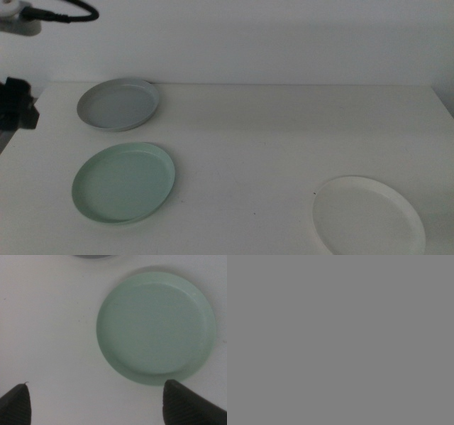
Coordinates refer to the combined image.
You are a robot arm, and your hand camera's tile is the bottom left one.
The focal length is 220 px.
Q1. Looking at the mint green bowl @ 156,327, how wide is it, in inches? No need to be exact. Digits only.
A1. 8

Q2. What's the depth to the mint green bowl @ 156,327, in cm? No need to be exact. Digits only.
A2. 37

